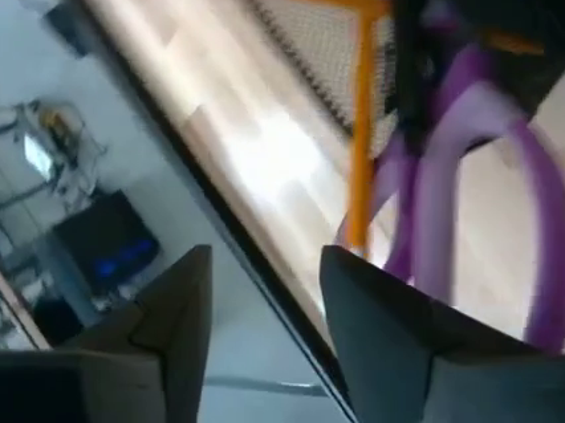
how far is the scissors @ (471, 171) in front of gripper along the direction its pointing
Use centimeters. -> 12.3 centimetres
If the jaws kept going straight ahead, would they pass within 5.1 centimetres of the scissors @ (471, 171)? -> no
